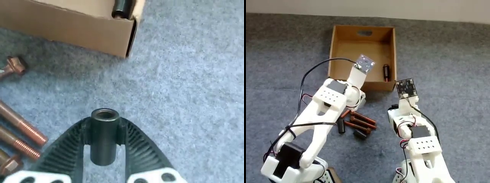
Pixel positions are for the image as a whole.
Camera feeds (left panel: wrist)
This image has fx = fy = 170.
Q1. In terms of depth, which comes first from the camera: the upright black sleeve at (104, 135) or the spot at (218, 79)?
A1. The upright black sleeve at (104, 135), I think.

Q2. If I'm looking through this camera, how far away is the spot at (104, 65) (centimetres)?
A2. Roughly 18 centimetres.

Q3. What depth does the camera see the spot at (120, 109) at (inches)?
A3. About 7 inches from the camera.

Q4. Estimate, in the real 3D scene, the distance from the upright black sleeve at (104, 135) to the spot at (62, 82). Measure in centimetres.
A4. It comes to 8 centimetres.

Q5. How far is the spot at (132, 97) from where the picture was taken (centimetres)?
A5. About 17 centimetres from the camera.

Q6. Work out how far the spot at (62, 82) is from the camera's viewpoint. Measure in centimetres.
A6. I'd say 17 centimetres.

